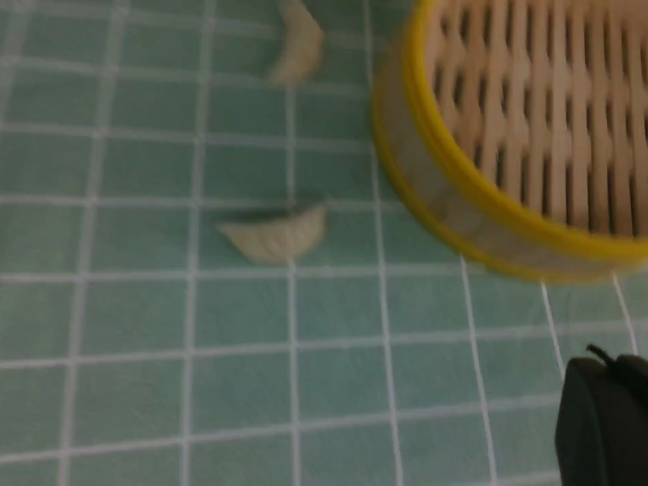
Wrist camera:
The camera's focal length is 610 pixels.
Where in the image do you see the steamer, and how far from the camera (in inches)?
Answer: (541, 233), 11.6 inches
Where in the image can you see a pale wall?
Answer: This image doesn't seem to have a pale wall in it.
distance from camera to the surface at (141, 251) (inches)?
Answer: Looks like 12.3 inches.
